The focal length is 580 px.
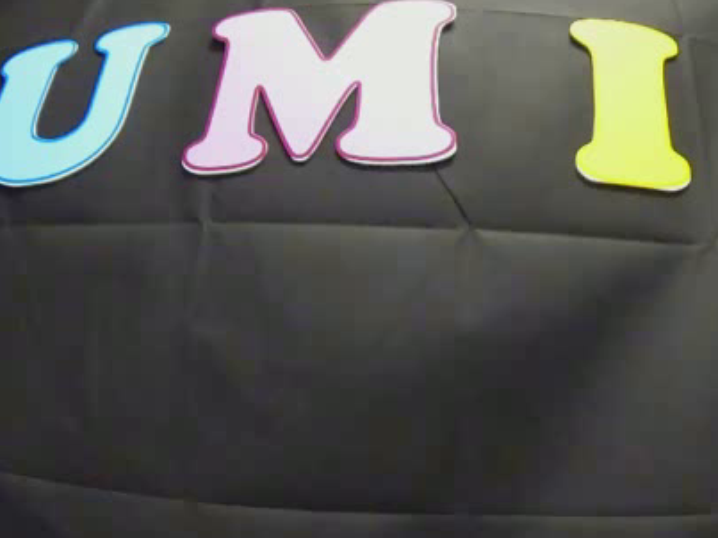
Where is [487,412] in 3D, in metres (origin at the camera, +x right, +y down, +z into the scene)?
(0.142, 0.186, 0.629)

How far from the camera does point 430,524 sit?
59.8 centimetres

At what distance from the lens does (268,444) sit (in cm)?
64.4

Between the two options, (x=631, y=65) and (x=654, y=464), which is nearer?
(x=654, y=464)

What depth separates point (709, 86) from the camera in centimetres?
71.4

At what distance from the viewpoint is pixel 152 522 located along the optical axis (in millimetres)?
629

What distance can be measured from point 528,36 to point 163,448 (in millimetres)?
790

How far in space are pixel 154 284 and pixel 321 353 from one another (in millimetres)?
243

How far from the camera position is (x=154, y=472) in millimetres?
647

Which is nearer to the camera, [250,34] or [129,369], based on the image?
[129,369]

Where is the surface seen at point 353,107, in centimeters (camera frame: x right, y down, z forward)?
(-1.6, -24.6, 75.7)

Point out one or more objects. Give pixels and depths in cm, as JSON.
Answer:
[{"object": "black cloth booth wall", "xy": [412, 389], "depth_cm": 64.7}]

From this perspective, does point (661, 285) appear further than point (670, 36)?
No

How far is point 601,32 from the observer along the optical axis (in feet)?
2.457

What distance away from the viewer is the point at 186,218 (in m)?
0.738

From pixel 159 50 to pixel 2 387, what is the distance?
1.963 feet

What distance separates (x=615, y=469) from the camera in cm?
58.8

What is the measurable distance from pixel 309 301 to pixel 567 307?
30.5 centimetres
